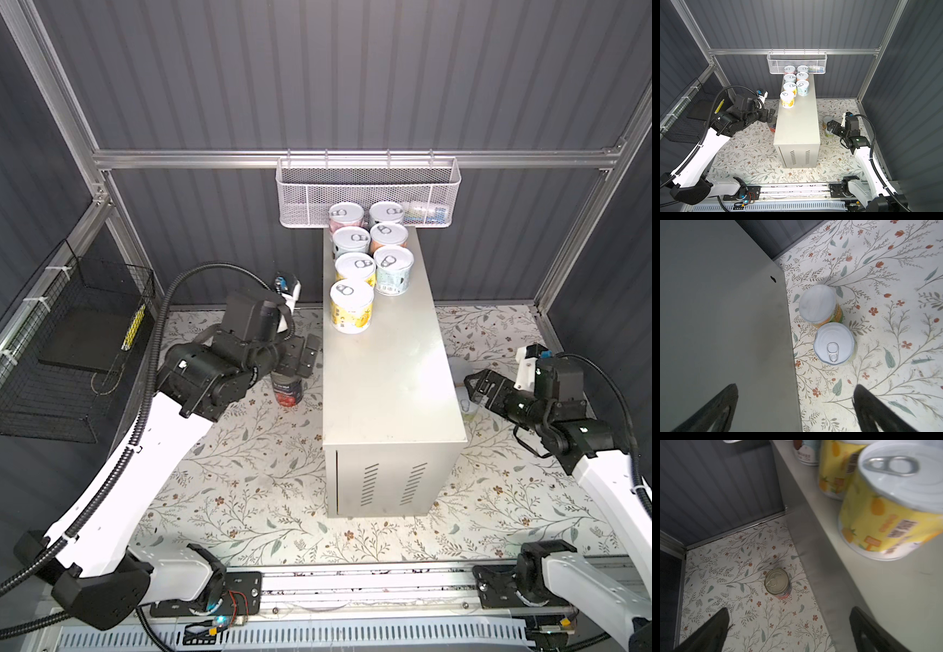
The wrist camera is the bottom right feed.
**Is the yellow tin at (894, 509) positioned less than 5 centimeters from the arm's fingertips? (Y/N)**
N

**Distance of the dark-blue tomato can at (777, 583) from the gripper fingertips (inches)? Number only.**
10.9

